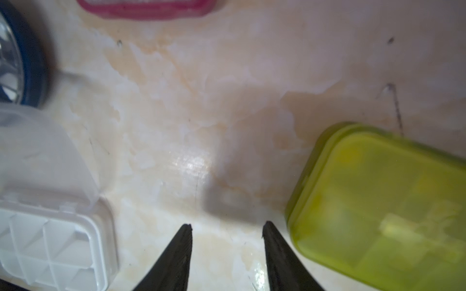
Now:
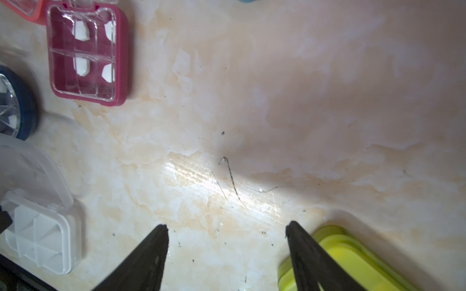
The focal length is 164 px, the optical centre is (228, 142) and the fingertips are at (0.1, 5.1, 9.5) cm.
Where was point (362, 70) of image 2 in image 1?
out of view
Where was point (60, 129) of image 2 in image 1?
[89, 89]
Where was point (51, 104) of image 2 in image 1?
[68, 51]
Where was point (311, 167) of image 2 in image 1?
out of view
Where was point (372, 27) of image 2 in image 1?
out of view
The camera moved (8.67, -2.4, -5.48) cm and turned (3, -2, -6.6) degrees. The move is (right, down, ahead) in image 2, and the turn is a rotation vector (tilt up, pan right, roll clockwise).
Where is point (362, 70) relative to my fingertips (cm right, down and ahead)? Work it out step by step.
In image 1: out of view, so can't triangulate
Depth by eye ≈ 10.5 cm
Right of the camera ≈ 8.6 cm
Down from the camera ≈ -4.3 cm
From the fingertips = (right, down, depth) - fingertips = (8.6, -4.3, 10.5) - (0.1, 5.1, 9.5) = (8.5, -9.4, 1.0) cm
Between the fingers? no
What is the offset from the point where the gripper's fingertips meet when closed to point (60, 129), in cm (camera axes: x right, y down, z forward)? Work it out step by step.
In image 1: (89, 89)
Lens distortion: small
Corrected for the turn = (89, 89) rotated by (-3, 2, 6.6) degrees = (107, 85)
Parallax in x = 107 - 60 = 47 px
Pixels from centre = 107 - 228 = -121 px
Depth = (focal length * move right - pixels from centre * move ahead) / parallax = (164 * 8.67 - (-121) * (-5.48)) / 47 = (1421.88 - 663.08) / 47 = 758.8 / 47 = 16.1 cm
Right of the camera ≈ -16.6 cm
Down from the camera ≈ -1.1 cm
From the fingertips = (right, down, depth) - fingertips = (-16.6, -1.1, 16.1) - (0.1, 5.1, 9.5) = (-16.7, -6.2, 6.6) cm
Between the fingers? no
